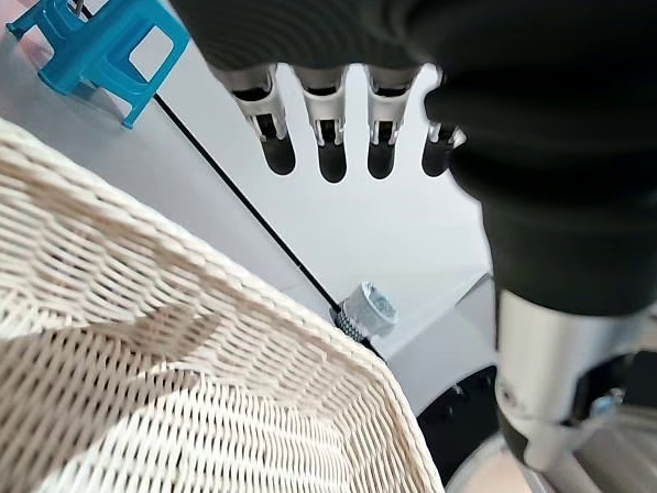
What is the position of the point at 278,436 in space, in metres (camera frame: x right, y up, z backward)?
(-0.036, -0.140, -0.248)

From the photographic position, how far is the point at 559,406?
81 mm

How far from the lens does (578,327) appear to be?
0.066 meters

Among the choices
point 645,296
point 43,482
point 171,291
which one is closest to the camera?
point 645,296

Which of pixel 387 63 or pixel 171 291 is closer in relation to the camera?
pixel 387 63

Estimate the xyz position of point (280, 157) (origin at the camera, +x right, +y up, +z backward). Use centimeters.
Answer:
(-2.3, 4.2, -16.7)

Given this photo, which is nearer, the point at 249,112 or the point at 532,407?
the point at 532,407

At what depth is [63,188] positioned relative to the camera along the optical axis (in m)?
0.171

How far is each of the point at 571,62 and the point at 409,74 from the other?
0.078 m

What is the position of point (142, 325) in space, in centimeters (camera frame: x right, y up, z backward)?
(-11.4, -4.9, -21.4)

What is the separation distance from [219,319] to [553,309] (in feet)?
0.665

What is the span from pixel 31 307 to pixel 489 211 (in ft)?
0.738

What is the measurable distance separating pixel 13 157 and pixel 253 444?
20.7 cm

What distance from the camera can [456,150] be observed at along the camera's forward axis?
2.65 inches

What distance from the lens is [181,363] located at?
8.98 inches

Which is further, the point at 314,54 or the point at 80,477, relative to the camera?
the point at 80,477

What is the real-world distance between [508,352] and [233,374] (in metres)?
0.212

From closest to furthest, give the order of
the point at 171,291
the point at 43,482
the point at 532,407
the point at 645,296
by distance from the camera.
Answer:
the point at 645,296 → the point at 532,407 → the point at 43,482 → the point at 171,291

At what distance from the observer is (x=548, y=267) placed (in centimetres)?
6.2

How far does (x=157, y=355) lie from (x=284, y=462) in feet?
0.374

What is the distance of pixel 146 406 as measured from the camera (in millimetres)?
193

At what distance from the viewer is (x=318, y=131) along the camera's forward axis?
168mm

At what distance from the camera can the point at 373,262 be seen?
1.780 metres
